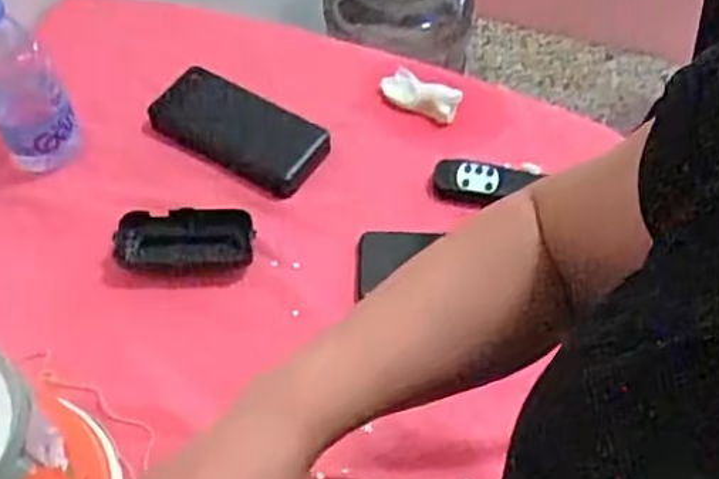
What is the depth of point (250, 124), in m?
0.73
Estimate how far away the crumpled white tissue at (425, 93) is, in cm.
78.6
